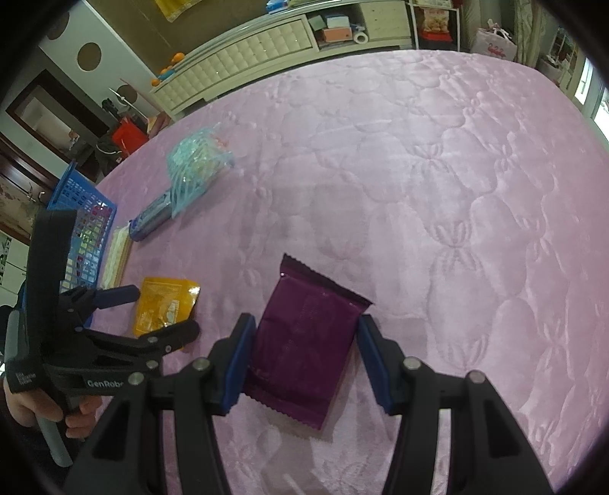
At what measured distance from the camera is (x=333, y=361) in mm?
104

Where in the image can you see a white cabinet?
(247, 57)

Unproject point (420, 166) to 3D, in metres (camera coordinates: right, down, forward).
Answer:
(0.090, -0.073, 0.158)

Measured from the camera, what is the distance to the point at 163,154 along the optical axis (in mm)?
315

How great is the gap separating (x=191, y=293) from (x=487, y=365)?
229 millimetres

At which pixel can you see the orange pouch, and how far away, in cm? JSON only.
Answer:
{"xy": [164, 301], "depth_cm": 18.5}

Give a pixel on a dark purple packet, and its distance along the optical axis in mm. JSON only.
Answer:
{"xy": [305, 343], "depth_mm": 105}

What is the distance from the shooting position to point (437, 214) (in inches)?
5.60

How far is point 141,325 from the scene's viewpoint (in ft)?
0.611

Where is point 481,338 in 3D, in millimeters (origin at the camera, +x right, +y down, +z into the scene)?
(109, 49, 108)

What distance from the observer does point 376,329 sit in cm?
9.8

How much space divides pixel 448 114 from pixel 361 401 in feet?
0.846

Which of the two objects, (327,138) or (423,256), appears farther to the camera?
(327,138)

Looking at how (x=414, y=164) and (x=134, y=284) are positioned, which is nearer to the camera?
(x=414, y=164)

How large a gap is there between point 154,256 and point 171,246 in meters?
0.031

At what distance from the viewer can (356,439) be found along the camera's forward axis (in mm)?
112

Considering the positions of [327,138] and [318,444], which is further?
[327,138]

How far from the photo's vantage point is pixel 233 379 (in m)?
0.073

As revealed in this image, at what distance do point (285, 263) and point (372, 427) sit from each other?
114mm

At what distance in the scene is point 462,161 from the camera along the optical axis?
146 millimetres
